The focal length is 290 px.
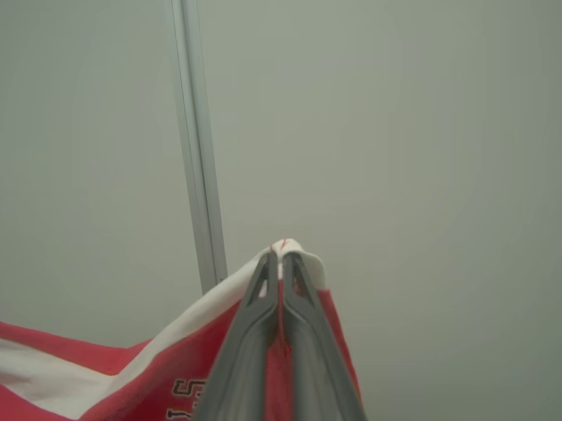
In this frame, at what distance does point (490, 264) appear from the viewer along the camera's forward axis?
1.745 ft

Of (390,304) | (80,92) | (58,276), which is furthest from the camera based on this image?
(58,276)

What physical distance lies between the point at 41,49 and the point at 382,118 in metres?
0.76

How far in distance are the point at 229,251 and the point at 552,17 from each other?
70.1cm

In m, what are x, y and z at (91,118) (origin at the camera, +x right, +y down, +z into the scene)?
(-0.434, -0.209, 0.663)

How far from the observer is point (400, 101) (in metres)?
0.53

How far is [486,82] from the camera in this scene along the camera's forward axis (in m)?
0.50

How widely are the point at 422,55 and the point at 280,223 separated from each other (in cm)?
39.1

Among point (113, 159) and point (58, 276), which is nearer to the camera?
point (113, 159)

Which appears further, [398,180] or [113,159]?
[113,159]

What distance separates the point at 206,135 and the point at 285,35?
24.3cm

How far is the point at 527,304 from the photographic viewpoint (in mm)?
527

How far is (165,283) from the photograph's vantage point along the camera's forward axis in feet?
2.25

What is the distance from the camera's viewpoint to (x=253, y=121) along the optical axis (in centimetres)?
59.2

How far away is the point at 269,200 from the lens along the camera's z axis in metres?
0.61

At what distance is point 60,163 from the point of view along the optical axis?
69.4cm

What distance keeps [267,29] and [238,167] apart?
256 millimetres

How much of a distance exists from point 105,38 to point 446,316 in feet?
2.99

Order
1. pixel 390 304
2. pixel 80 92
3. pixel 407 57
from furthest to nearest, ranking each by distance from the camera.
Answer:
pixel 80 92, pixel 390 304, pixel 407 57

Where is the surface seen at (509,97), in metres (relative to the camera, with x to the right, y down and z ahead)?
(0.380, -0.188, 0.492)

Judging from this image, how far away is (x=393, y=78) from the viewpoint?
52.8cm

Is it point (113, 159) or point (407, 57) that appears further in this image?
point (113, 159)

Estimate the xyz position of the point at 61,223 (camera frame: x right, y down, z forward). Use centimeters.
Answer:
(-56.1, 3.2, 71.7)
